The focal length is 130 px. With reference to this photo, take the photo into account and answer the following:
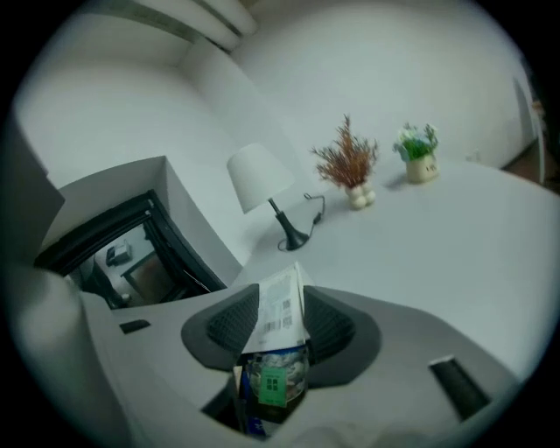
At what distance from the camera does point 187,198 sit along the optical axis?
1.601ft

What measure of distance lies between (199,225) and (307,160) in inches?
29.75

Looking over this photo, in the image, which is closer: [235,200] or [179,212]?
[179,212]

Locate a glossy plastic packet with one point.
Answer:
(273, 381)

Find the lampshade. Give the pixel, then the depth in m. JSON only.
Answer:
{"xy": [255, 176], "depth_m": 0.347}

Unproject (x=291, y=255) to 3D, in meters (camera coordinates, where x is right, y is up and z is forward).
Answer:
(0.034, -0.118, 0.435)

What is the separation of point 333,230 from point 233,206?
50.7 centimetres

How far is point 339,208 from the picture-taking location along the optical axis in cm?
52.0

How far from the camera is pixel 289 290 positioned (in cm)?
20.2

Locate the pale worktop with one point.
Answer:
(455, 237)

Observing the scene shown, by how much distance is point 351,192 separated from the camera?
0.409m

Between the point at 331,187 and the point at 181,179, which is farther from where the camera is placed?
the point at 331,187

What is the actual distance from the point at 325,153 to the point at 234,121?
817 millimetres

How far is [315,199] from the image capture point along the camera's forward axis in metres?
0.840

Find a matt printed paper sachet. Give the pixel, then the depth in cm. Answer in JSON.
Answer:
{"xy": [282, 307], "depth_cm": 17.6}

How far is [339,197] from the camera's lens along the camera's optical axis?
0.619 meters

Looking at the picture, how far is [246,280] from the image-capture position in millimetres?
452

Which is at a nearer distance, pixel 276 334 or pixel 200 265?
pixel 276 334

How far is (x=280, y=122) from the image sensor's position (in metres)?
0.761

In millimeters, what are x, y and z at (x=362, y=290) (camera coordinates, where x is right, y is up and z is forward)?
(139, -120, 190)

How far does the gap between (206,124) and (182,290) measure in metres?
1.329
